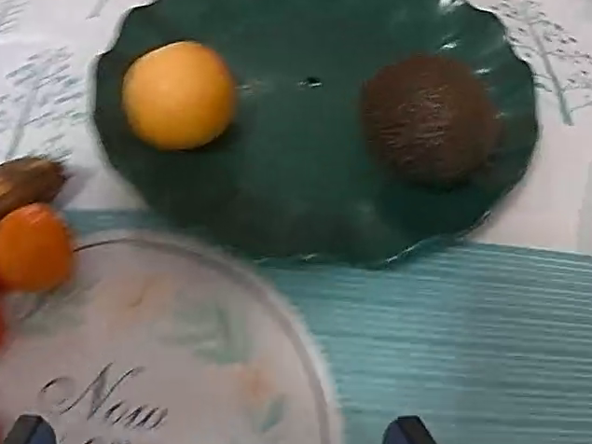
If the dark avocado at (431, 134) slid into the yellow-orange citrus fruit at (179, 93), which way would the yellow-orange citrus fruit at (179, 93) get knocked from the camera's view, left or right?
Left

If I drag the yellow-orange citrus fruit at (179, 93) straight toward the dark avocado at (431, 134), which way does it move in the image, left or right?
Right

